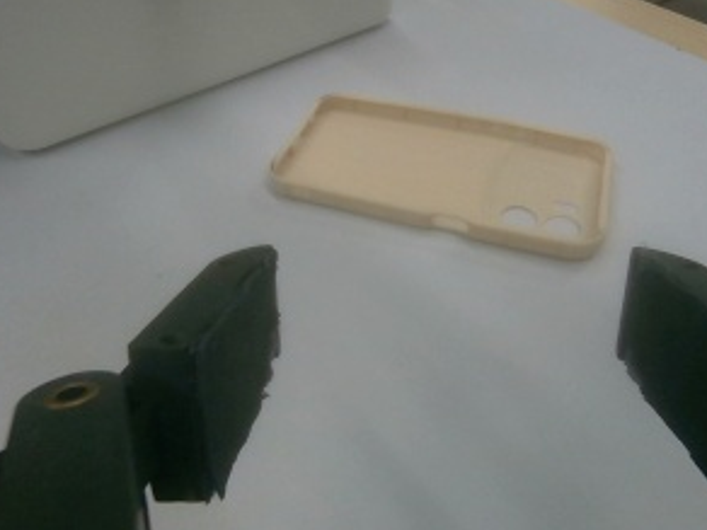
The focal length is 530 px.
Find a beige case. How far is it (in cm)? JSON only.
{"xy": [485, 177], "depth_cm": 27.6}
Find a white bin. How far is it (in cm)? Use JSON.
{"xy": [71, 39], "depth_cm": 26.2}
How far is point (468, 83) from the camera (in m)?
0.335
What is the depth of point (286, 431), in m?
0.190
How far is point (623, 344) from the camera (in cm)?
10.0
